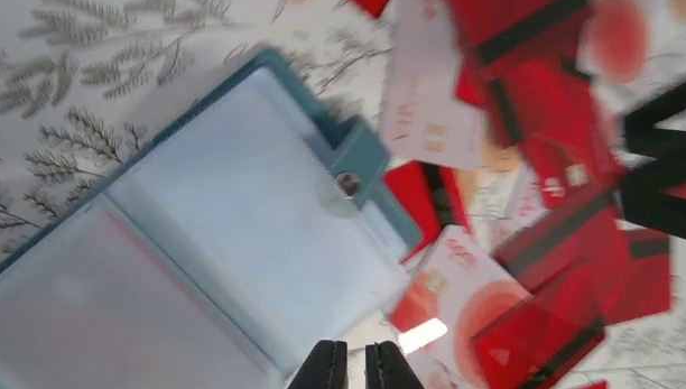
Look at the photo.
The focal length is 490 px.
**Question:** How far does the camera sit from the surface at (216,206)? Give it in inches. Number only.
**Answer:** 6.8

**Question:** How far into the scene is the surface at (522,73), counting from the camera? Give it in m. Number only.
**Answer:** 0.239

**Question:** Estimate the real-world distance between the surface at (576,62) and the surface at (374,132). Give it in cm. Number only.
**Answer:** 13.5

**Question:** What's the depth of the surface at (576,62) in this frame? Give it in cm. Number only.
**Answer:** 25.3

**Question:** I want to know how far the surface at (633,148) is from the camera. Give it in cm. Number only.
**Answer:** 18.2

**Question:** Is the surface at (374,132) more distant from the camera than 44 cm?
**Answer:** no

